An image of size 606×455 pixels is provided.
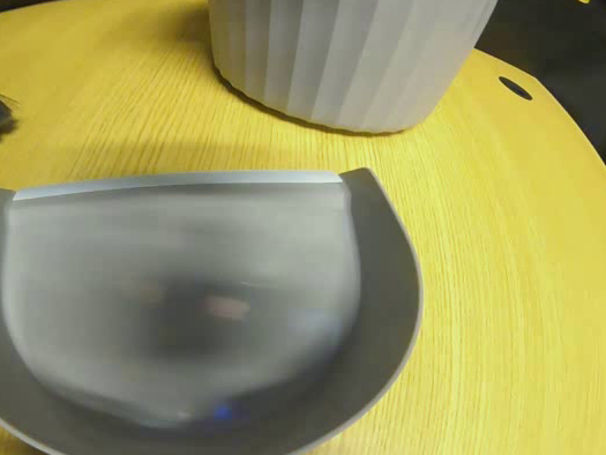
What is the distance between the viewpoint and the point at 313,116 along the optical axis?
0.782 feet

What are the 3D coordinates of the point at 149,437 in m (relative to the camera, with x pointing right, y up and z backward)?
(-0.055, -0.092, -0.112)

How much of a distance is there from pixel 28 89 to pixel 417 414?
0.39 meters

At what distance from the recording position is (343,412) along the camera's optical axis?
115 millimetres

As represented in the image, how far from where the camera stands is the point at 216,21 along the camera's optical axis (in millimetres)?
222

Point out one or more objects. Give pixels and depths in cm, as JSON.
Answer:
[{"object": "dustpan", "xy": [181, 304], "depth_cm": 15.4}]

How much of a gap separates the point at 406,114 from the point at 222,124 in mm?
127

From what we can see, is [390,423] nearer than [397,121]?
Yes

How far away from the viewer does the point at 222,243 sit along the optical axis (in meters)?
0.17

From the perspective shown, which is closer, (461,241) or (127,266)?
(127,266)

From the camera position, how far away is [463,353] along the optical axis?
17.6cm

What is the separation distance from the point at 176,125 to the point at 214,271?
131mm

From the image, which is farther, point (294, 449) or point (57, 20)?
point (57, 20)

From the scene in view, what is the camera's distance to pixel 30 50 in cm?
27.6

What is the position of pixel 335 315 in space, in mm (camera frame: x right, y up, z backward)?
(16, -45, -168)

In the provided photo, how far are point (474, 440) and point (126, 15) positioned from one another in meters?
0.52

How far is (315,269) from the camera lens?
0.18 m

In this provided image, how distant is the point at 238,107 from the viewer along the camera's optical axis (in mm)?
254
